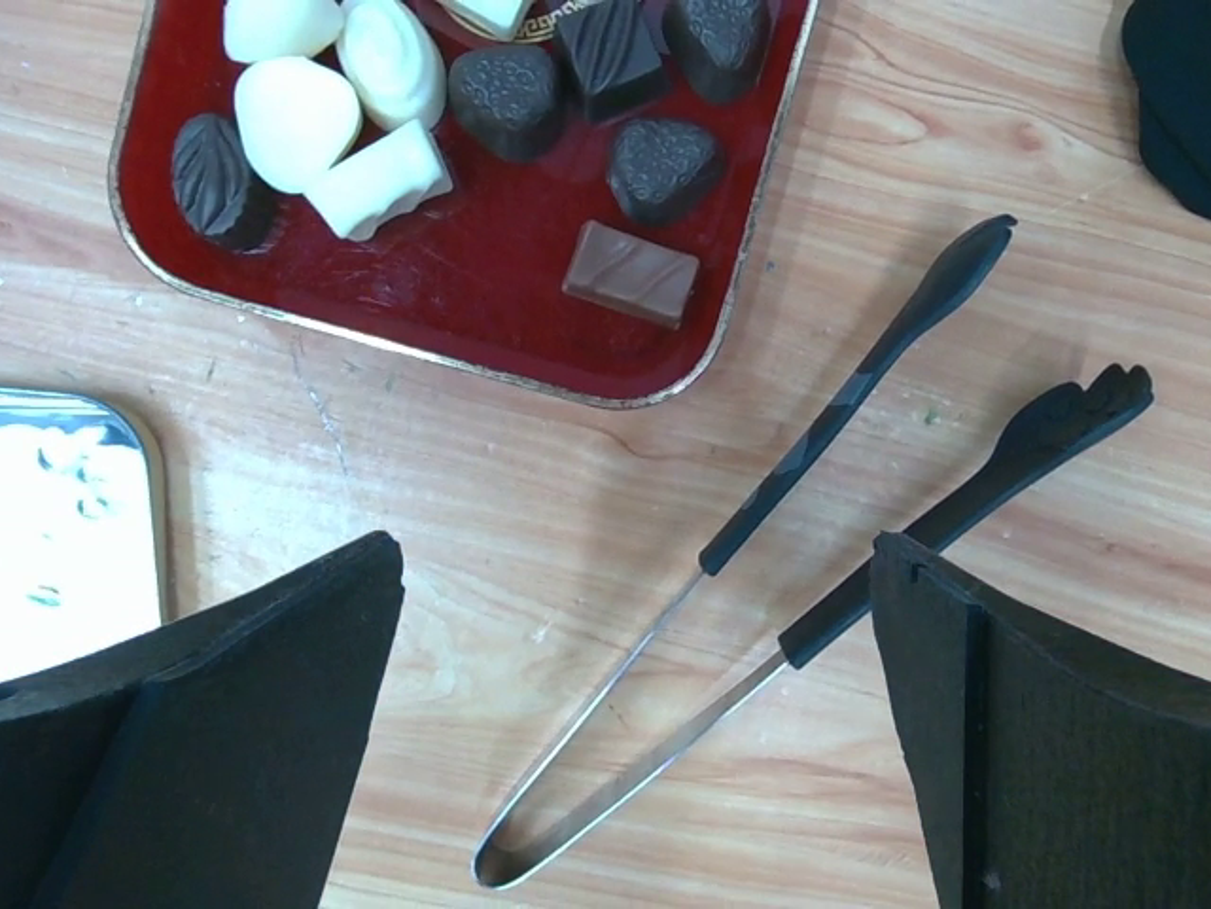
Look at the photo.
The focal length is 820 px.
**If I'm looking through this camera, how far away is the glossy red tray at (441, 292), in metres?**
roughly 0.236 m

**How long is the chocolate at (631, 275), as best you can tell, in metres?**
roughly 0.033 m

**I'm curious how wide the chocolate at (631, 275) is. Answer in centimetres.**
roughly 2.1 cm

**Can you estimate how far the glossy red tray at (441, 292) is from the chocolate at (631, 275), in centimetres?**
roughly 5.7 cm

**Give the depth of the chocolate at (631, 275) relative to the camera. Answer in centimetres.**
roughly 22.3 cm

